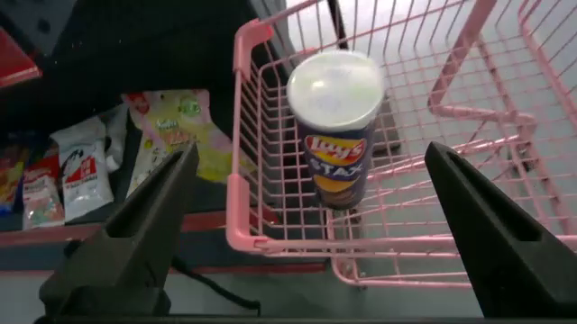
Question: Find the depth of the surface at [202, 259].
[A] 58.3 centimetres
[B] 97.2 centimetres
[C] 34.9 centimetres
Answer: B

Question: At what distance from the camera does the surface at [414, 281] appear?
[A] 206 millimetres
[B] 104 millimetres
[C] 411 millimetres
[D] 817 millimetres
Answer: D

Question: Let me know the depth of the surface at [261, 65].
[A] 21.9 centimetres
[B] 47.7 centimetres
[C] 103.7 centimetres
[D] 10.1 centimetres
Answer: B

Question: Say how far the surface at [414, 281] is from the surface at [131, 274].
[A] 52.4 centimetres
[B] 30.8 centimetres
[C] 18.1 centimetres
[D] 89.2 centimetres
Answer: D

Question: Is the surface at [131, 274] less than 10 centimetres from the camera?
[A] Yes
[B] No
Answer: A

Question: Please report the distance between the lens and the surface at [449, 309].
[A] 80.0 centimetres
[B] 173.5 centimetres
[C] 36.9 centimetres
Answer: A

